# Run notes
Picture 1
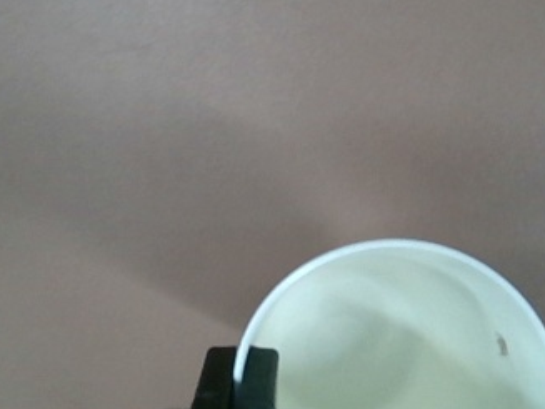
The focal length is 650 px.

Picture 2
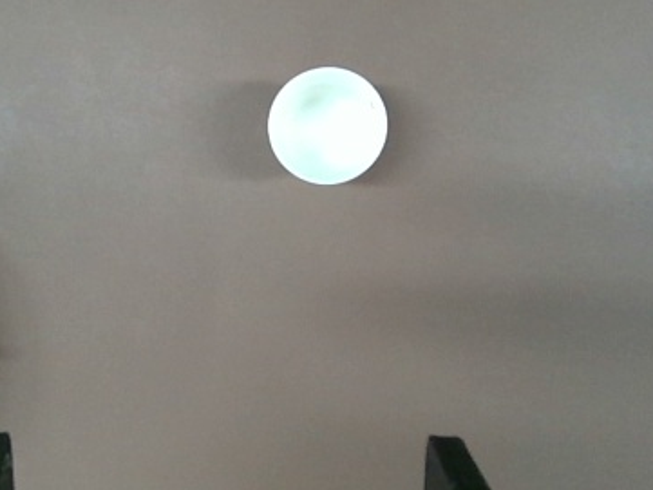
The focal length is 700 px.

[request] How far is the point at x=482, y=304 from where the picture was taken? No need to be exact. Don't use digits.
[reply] Five hundred sixty-five millimetres
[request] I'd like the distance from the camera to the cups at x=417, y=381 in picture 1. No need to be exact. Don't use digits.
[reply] Two hundred nine millimetres
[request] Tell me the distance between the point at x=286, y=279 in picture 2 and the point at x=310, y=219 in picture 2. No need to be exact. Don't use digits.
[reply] Fifty-one millimetres
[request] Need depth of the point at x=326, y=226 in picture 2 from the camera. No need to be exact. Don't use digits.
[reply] Five hundred fifty-one millimetres
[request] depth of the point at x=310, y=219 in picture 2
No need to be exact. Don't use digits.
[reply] Five hundred fifty millimetres
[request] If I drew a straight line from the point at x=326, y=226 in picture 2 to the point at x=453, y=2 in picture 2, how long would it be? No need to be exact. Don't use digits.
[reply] One hundred ninety-seven millimetres
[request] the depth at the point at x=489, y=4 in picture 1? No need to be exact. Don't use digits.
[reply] Two hundred forty-six millimetres
